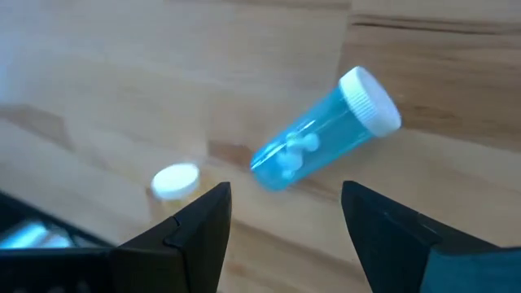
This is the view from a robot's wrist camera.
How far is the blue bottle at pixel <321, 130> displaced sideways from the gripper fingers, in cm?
Right by 1.2 cm
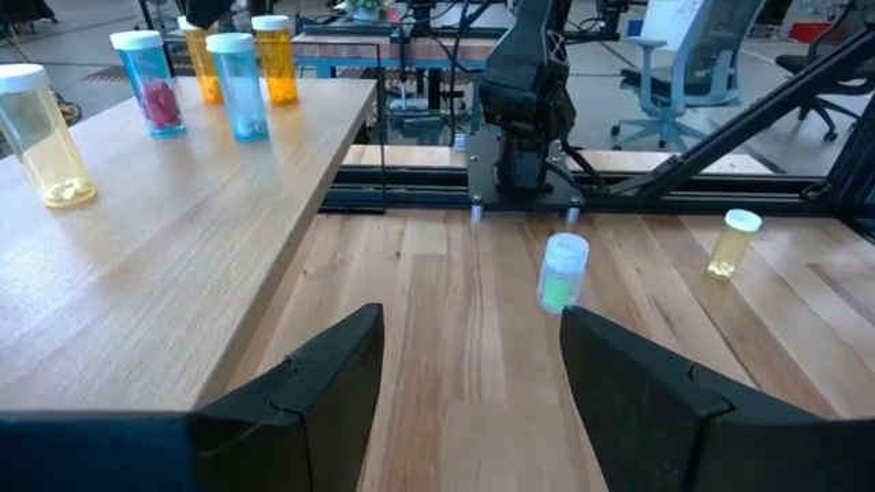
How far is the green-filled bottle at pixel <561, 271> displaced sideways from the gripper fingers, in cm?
Right by 8.2 cm
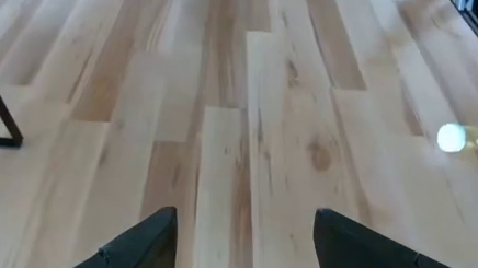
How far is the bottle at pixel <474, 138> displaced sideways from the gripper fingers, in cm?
Right by 24.0 cm
